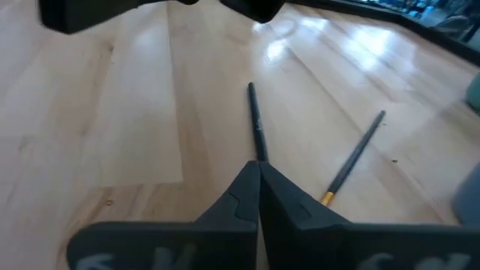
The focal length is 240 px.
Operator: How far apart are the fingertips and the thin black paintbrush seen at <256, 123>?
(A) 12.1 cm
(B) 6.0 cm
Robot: (B) 6.0 cm
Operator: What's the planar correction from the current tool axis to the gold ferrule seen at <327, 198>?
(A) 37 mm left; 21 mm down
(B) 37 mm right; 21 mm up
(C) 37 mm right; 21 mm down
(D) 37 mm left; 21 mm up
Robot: (C) 37 mm right; 21 mm down
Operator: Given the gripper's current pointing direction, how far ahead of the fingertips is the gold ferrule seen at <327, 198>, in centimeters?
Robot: 1.4 cm
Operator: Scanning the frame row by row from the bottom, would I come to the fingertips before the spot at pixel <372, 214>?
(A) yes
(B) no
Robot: (B) no
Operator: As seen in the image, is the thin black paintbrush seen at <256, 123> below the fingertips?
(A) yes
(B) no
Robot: (B) no
